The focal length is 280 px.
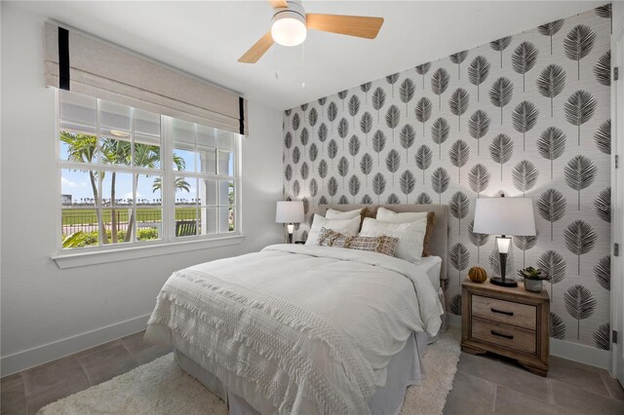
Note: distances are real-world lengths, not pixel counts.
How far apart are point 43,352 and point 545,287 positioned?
162 inches

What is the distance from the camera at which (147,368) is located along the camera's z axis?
6.77 ft

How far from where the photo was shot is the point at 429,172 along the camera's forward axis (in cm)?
295

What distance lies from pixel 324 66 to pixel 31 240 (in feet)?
9.95

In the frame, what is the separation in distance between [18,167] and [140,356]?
1.75 metres

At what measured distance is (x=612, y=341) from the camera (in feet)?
6.63

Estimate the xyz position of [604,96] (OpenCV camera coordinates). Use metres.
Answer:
(2.23, -0.85, 2.11)

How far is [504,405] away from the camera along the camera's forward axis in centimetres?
169

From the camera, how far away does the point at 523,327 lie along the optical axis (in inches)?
80.5

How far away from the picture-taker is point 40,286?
219cm

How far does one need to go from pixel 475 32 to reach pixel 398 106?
0.95 meters

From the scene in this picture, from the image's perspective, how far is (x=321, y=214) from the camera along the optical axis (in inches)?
148

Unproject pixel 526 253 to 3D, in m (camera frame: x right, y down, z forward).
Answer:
(1.88, 0.40, 2.40)

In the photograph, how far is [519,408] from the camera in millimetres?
1661

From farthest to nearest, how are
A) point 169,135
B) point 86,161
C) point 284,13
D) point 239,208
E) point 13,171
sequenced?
1. point 239,208
2. point 169,135
3. point 86,161
4. point 13,171
5. point 284,13

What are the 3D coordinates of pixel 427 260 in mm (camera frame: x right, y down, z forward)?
(1075, 494, 2561)

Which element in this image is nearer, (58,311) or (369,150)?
(58,311)

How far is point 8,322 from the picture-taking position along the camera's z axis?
2.04 metres

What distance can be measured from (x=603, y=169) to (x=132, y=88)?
407cm

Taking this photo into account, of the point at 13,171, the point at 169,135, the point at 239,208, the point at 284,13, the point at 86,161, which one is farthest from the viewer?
the point at 239,208

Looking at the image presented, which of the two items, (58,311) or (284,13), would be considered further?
(58,311)

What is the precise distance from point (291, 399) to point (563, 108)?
2916 mm

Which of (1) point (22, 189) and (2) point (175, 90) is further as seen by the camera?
(2) point (175, 90)
